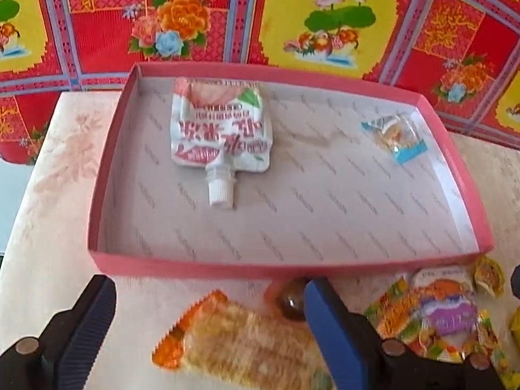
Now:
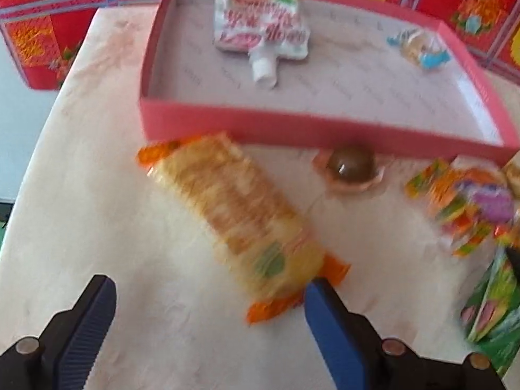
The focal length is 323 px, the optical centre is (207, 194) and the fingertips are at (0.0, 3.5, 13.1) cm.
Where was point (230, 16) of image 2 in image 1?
[187, 129]
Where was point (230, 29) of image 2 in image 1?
[187, 142]
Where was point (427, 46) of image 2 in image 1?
[403, 134]
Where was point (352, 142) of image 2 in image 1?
[305, 275]
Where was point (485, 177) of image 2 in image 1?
[449, 287]
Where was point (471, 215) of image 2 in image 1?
[424, 340]
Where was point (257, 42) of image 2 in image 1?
[215, 155]
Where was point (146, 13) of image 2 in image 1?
[107, 104]
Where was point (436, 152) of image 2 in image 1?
[398, 268]
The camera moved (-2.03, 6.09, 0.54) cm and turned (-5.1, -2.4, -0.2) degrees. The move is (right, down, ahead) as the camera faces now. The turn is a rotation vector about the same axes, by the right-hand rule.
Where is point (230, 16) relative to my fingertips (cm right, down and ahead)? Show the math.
Same point in image 1: (187, 129)
Lens distortion: too large to triangulate
Depth by eye ≈ 19.7 cm
Right of the camera ≈ 1.6 cm
Down from the camera ≈ -12.2 cm
Offset = (right, down, depth) - fingertips = (1.6, -12.2, 19.7) - (0.0, 3.5, 13.1) = (1.6, -15.7, 6.6) cm
Would the fingertips close on that exact spot? no
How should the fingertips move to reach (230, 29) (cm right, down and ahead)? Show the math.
Same point in image 1: (187, 142)
Lens distortion: too large to triangulate
Depth by eye ≈ 20.1 cm
Right of the camera ≈ 1.6 cm
Down from the camera ≈ -11.3 cm
Offset = (right, down, depth) - fingertips = (1.6, -11.3, 20.1) - (0.0, 3.5, 13.1) = (1.6, -14.8, 7.0) cm
Would the fingertips close on that exact spot? no
